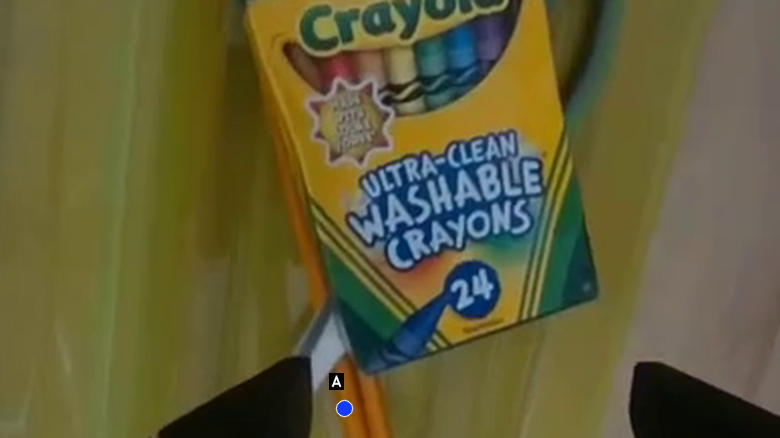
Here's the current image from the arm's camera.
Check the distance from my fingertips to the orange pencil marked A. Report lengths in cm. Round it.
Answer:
approximately 11 cm
